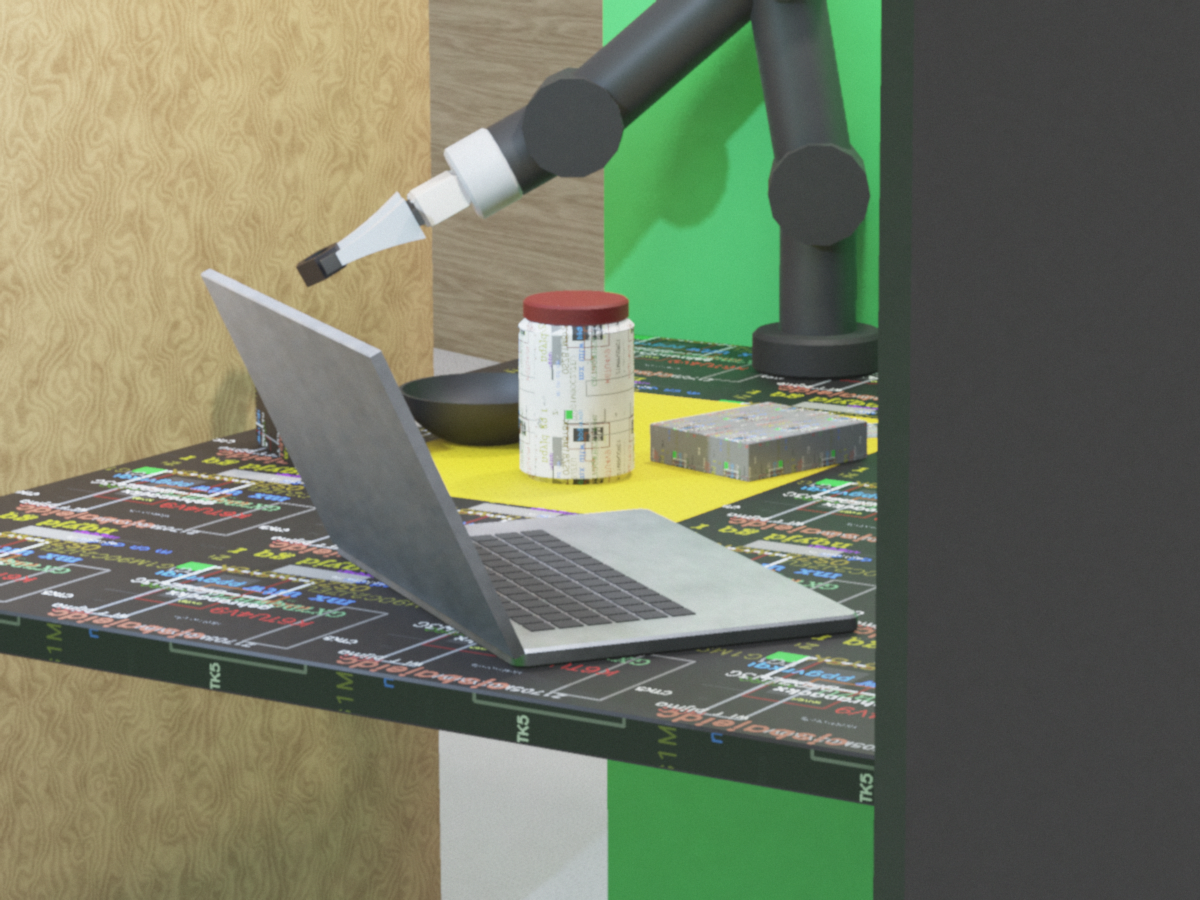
How far away does the box at (758, 441) sit from the point where this was shot? (Unit: metres) Answer: 2.88
From this vantage point, how far off is the laptop at (531, 564)? (Unit: metres) Answer: 2.56
For the log: distance between the point at (82, 650) and the laptop at (531, 564)? (Unit: metres) Answer: 0.30
What is the depth value of the jar at (576, 387)? (Unit: metres) Answer: 2.85
Please determine how far apart the jar at (576, 387) and the bowl at (467, 407) are. (Unit: metres) Answer: 0.15
